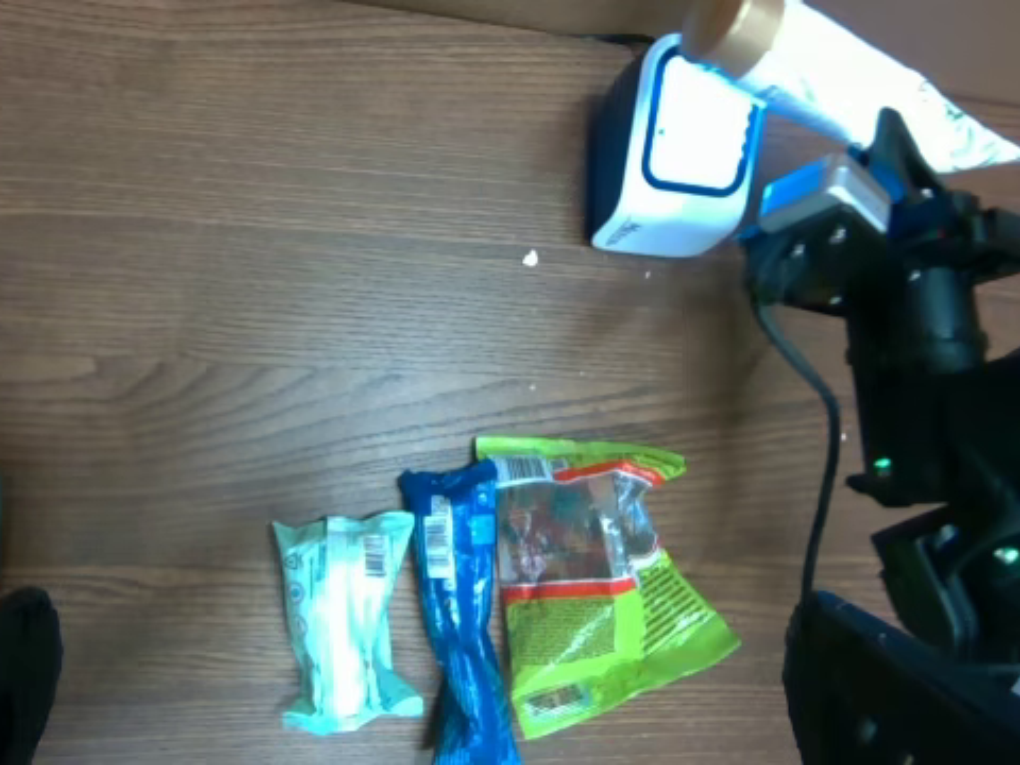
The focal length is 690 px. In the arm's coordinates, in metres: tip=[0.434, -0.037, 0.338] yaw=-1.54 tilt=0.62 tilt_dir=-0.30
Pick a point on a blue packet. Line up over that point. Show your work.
Blue packet: at (449, 498)
Going straight down, the gripper lands at: (285, 505)
Offset right in the picture ≈ 0.097 m
Offset up in the picture ≈ 0.006 m
Picture right, in the arm's axes = (cos(yaw), sin(yaw)) = (cos(-1.54), sin(-1.54)) = (0.031, -1.000)
Picture up, in the arm's axes = (-sin(yaw), cos(yaw)) = (1.000, 0.031)
Move = offset right × picture right + offset up × picture up = 0.097 × (0.031, -1.000) + 0.006 × (1.000, 0.031) = (0.009, -0.097) m
Goal = tip + move = (0.434, -0.037) + (0.009, -0.097) = (0.443, -0.134) m
Length of the move = √(0.009² + (-0.097)²) = 0.097 m
Already lined up (within 0.02 m)? 0.097 ≥ 0.02, so no
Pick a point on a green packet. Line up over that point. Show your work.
Green packet: at (615, 630)
Going straight down, the gripper lands at: (285, 505)
Offset right in the picture ≈ 0.198 m
Offset up in the picture ≈ -0.074 m
Picture right, in the arm's axes = (cos(yaw), sin(yaw)) = (cos(-1.54), sin(-1.54)) = (0.031, -1.000)
Picture up, in the arm's axes = (-sin(yaw), cos(yaw)) = (1.000, 0.031)
Move = offset right × picture right + offset up × picture up = 0.198 × (0.031, -1.000) + (-0.074) × (1.000, 0.031) = (-0.068, -0.200) m
Goal = tip + move = (0.434, -0.037) + (-0.068, -0.200) = (0.366, -0.237) m
Length of the move = √((-0.068)² + (-0.200)²) = 0.211 m
Already lined up (within 0.02 m)? 0.211 ≥ 0.02, so no
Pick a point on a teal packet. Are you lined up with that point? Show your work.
Teal packet: at (341, 553)
Going straight down, the gripper lands at: (285, 505)
Offset right in the picture ≈ 0.030 m
Offset up in the picture ≈ -0.026 m
Picture right, in the arm's axes = (cos(yaw), sin(yaw)) = (cos(-1.54), sin(-1.54)) = (0.031, -1.000)
Picture up, in the arm's axes = (-sin(yaw), cos(yaw)) = (1.000, 0.031)
Move = offset right × picture right + offset up × picture up = 0.030 × (0.031, -1.000) + (-0.026) × (1.000, 0.031) = (-0.025, -0.031) m
Goal = tip + move = (0.434, -0.037) + (-0.025, -0.031) = (0.409, -0.068) m
Length of the move = √((-0.025)² + (-0.031)²) = 0.040 m
Lined up (within 0.02 m)? 0.040 ≥ 0.02, so no
